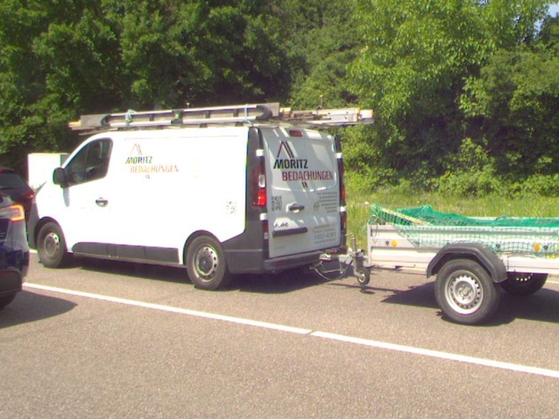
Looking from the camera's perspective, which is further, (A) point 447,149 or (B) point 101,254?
(A) point 447,149

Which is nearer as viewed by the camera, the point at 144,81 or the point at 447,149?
the point at 447,149

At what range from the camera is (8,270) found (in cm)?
645

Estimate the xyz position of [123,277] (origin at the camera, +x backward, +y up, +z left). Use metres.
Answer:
(-8.85, -0.84, 1.99)

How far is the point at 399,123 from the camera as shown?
68.6ft

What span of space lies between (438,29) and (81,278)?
13628mm

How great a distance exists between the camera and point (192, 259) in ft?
26.5

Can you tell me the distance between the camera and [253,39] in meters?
24.7

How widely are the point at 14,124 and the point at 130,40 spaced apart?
11.7m

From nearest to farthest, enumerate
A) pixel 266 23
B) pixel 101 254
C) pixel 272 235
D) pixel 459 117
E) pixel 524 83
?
pixel 272 235
pixel 101 254
pixel 524 83
pixel 459 117
pixel 266 23

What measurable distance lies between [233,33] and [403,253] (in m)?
20.7

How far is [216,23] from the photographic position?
79.5 ft

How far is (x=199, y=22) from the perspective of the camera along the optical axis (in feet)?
76.2

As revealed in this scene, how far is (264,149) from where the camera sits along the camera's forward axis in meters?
7.46

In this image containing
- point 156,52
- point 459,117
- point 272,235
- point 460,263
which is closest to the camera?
point 460,263

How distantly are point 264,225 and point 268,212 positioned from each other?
0.62ft

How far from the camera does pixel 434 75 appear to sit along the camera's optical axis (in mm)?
18061

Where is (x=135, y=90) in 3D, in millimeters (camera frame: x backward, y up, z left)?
(-24389, 4238, 5194)

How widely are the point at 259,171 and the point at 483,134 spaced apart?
43.3 ft

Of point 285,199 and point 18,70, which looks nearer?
point 285,199

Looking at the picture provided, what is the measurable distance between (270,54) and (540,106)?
1177 centimetres

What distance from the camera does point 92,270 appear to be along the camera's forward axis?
9.48m

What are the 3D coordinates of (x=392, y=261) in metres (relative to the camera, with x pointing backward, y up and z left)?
(-6.58, -0.52, -1.16)
